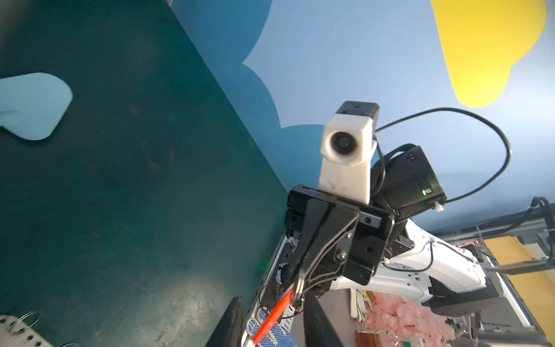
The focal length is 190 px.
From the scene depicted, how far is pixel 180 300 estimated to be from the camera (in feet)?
1.035

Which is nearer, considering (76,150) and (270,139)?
(76,150)

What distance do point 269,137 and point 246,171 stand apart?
0.524ft

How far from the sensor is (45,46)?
28.8 centimetres

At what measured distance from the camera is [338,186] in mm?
181

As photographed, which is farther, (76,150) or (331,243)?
(76,150)

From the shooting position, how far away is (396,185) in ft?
0.735

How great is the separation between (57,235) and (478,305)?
2.115ft

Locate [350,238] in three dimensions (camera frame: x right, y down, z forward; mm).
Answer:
(65, 38, 163)

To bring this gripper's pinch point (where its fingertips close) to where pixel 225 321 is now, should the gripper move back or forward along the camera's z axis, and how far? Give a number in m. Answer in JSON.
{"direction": "back", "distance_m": 0.018}

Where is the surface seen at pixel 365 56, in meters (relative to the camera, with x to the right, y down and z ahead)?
(0.228, -0.309, 0.480)

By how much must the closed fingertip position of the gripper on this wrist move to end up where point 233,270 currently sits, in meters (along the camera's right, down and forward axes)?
(-0.082, 0.107, 0.317)

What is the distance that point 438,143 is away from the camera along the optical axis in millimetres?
525

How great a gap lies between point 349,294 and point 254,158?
62.8 cm

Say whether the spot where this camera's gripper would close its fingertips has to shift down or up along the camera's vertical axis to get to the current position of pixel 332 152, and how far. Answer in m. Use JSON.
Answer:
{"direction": "up", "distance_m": 0.079}

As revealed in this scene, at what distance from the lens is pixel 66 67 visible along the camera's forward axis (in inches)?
11.79

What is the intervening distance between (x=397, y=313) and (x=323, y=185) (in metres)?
0.887

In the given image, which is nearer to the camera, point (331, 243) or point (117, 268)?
point (331, 243)

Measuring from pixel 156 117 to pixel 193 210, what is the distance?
0.189 meters

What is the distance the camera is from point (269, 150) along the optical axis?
65.6 centimetres

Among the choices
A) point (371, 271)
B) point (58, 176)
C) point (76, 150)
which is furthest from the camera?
point (76, 150)

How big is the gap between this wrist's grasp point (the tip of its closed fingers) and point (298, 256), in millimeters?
57

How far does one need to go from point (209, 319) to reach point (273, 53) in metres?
0.601

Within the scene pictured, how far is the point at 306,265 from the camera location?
142 millimetres

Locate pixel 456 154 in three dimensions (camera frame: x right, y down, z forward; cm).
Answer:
(49.8, -9.3, 52.7)

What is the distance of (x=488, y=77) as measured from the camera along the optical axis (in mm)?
429

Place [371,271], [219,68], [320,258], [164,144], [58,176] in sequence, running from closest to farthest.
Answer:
[320,258]
[371,271]
[58,176]
[164,144]
[219,68]
